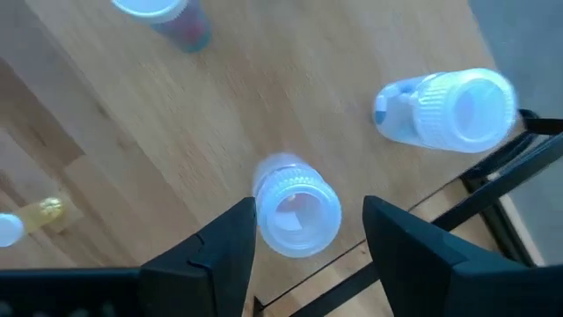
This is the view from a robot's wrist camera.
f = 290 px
Turn the image a quarter turn counterclockwise. Which of the white-capped bottle seen at column 442, row 110 or the yellowish bottle seen at column 22, row 223 would then be further left? Answer: The white-capped bottle.
In an unmirrored copy of the camera image, which side of the yellowish bottle seen at column 22, row 223 would the white-capped bottle seen at column 442, row 110 appear on: left or right? Answer: Right.
Scanning the photo from the right edge inward, does the yellowish bottle seen at column 22, row 223 show up later than the white-capped bottle seen at column 442, row 110? Answer: Yes.
